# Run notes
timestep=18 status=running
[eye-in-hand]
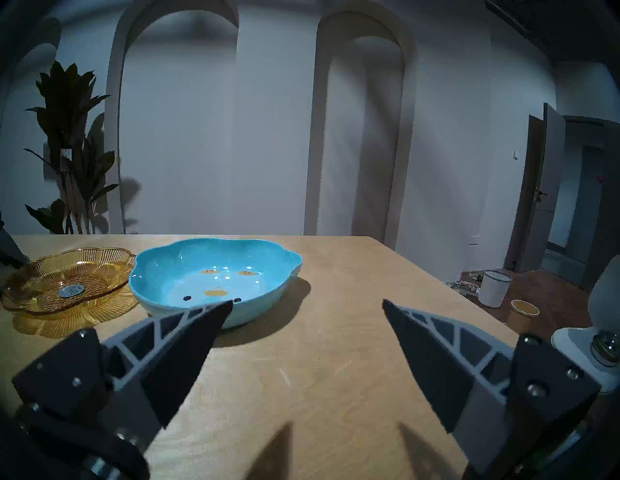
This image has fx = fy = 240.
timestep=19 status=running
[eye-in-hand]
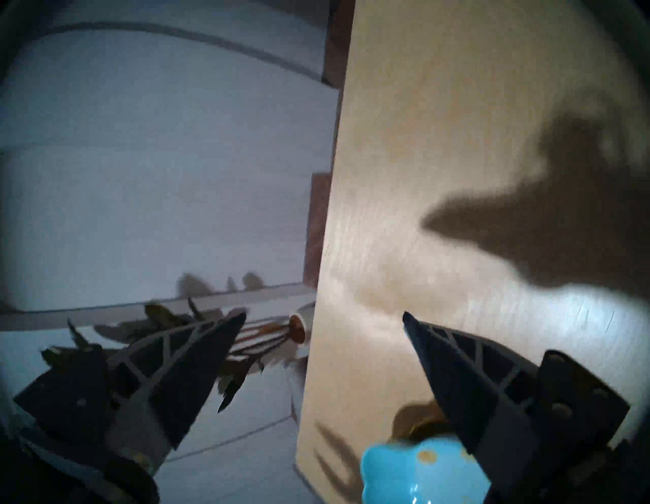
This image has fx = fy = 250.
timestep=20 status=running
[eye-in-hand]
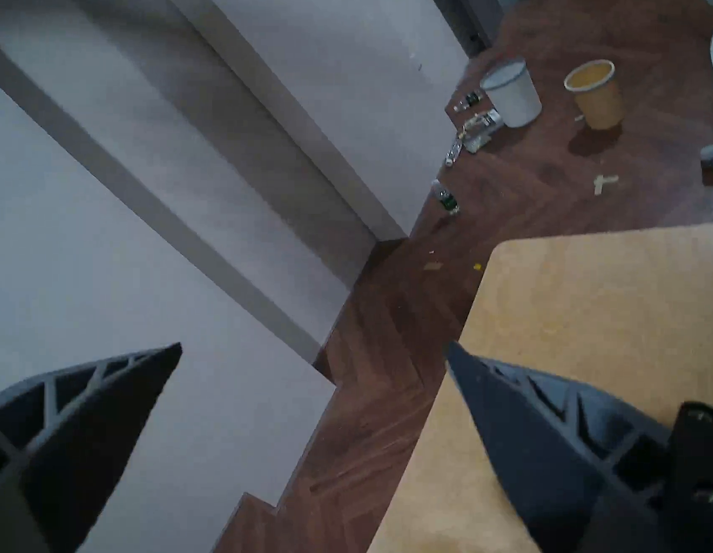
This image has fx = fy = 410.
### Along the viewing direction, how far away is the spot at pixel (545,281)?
~43.9 centimeters

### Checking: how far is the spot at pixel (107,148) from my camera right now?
~122.7 centimeters

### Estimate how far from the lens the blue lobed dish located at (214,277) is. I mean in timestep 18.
~37.5 centimeters

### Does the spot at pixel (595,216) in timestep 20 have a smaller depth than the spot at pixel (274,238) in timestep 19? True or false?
true

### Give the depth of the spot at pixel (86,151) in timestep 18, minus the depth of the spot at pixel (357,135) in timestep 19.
82.0 centimeters

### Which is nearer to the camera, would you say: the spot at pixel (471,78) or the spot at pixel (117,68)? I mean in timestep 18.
the spot at pixel (117,68)

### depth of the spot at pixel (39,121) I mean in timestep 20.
~107.3 centimeters

